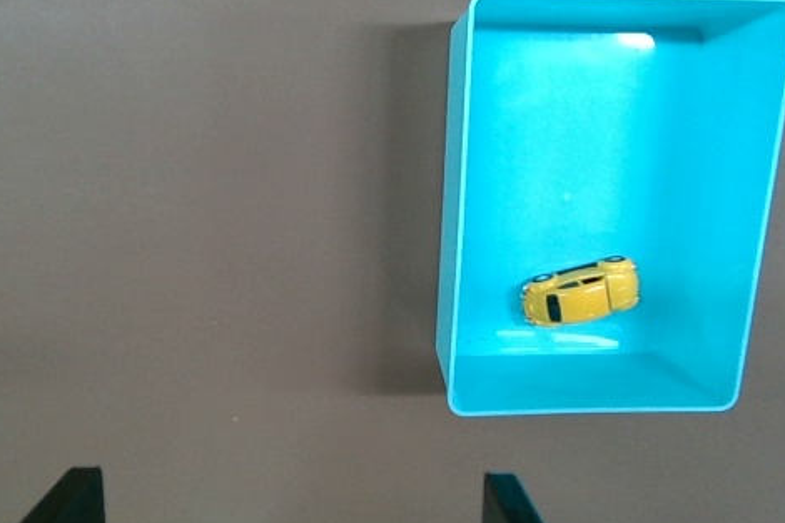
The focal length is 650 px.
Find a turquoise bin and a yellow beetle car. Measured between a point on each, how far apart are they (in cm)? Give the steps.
Turquoise bin: pixel (613, 127), depth ≈ 56.5 cm
Yellow beetle car: pixel (588, 291), depth ≈ 55.7 cm
Offset across the image ≈ 14.5 cm
Depth offset = 56.5 - 55.7 = 0.8 cm
Total distance = sqrt(offset across the image^2 + depth offset^2) = sqrt(14.5^2 + 0.8^2) = 14.5 cm
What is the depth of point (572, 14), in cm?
50.0
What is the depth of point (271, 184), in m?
0.56
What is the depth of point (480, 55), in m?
0.55
